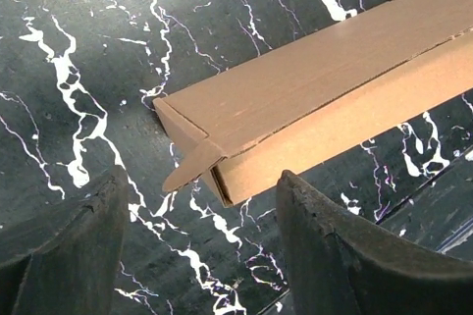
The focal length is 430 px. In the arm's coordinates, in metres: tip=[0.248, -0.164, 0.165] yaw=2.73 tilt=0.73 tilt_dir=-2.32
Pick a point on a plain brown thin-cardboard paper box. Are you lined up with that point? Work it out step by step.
Plain brown thin-cardboard paper box: at (262, 121)
Spot straight below the gripper: (197, 165)
Gap right in the picture ≈ 0.024 m
Gap up in the picture ≈ 0.015 m
Picture right, in the arm's axes = (cos(yaw), sin(yaw)) = (cos(2.73), sin(2.73)) = (-0.916, 0.400)
Picture up, in the arm's axes = (-sin(yaw), cos(yaw)) = (-0.400, -0.916)
Move = gap right × picture right + gap up × picture up = 0.024 × (-0.916, 0.400) + 0.015 × (-0.400, -0.916) = (-0.028, -0.004) m
New position = tip + move = (0.248, -0.164) + (-0.028, -0.004) = (0.220, -0.168) m
Length of the move = √((-0.028)² + (-0.004)²) = 0.028 m
Lined up (within 0.02 m)? 0.028 ≥ 0.02, so no
